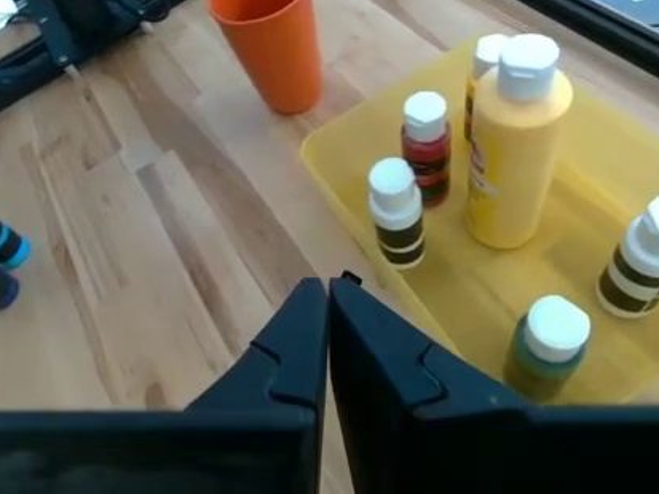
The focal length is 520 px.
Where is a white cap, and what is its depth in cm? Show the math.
Position in the image: (530, 54)
Edge pixels: (521, 100), (534, 33)
Size in the image = √((534 − 521)² + (100 − 33)²) = 68 px
True size ≈ 3.4 cm
Distance = focal length × true size ÷ size in the image = 520 × 3.4 ÷ 68 = 26.0 cm
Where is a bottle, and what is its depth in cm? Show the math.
Position in the image: (522, 96)
Edge pixels: (472, 130), (558, 151)
Size in the image = √((558 − 472)² + (151 − 130)²) = 89 px
True size ≈ 4.7 cm
Distance = focal length × true size ÷ size in the image = 520 × 4.7 ÷ 89 = 27.5 cm
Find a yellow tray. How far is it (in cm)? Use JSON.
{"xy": [473, 286], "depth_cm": 36.5}
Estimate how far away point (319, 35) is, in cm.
55.3
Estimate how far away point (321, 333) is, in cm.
7.6
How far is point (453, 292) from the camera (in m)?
0.366
